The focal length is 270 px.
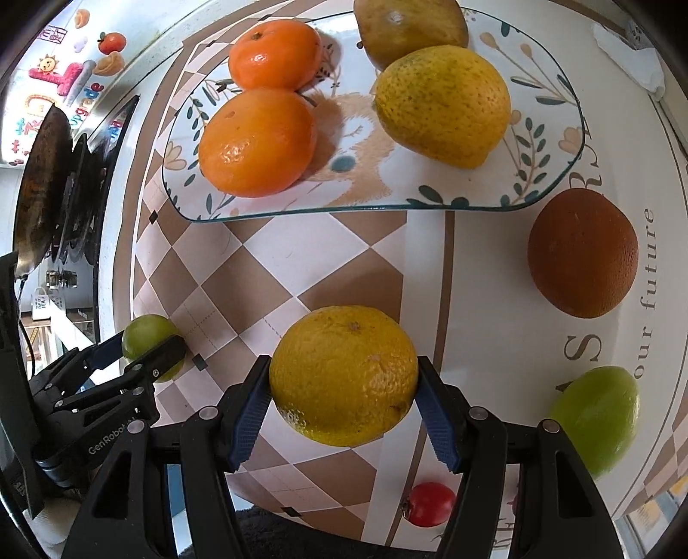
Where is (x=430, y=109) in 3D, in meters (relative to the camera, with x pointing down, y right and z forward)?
(-0.063, 0.030, 0.072)

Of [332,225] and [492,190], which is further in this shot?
[332,225]

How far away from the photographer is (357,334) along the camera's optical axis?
85mm

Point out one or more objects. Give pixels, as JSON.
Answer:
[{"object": "dark pan", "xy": [41, 189]}]

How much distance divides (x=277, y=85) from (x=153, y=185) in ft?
0.576

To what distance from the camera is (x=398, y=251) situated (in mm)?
132

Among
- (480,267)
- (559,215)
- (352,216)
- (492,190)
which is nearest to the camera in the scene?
(559,215)

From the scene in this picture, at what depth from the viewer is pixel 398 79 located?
7.0cm

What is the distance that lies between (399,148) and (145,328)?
20.1 cm

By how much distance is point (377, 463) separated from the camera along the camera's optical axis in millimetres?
138

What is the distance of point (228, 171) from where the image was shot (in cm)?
10.5

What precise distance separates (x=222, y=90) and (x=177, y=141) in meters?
0.057

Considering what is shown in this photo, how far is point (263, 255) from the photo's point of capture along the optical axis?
0.158 metres

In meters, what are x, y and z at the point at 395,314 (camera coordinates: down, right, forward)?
(0.012, 0.027, 0.134)

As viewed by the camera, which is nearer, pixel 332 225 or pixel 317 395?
pixel 317 395

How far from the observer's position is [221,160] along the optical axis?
102 mm

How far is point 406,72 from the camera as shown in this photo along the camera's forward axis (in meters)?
0.068

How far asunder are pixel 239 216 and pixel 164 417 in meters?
0.231
